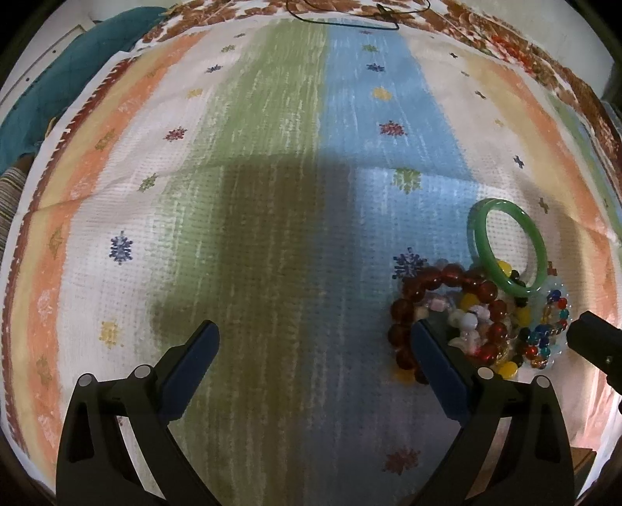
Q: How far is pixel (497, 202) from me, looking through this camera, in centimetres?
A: Its depth is about 13.8 centimetres.
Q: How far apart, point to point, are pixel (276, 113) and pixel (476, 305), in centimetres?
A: roughly 19.7 centimetres
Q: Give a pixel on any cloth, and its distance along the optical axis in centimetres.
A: (271, 155), 15.3 centimetres
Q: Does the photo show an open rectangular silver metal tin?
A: no
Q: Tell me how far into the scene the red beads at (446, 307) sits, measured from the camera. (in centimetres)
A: Close to 11.8 centimetres.
